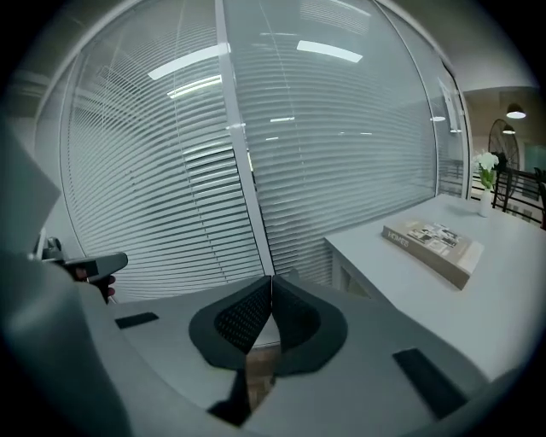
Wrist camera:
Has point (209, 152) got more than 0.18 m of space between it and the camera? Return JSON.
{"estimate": true}

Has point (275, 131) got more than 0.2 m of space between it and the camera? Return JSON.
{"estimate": true}

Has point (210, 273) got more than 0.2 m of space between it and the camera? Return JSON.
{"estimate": true}

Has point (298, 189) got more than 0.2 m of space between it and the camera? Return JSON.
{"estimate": true}

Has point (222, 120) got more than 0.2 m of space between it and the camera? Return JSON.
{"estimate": true}

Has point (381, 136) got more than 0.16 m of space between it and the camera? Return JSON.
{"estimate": true}

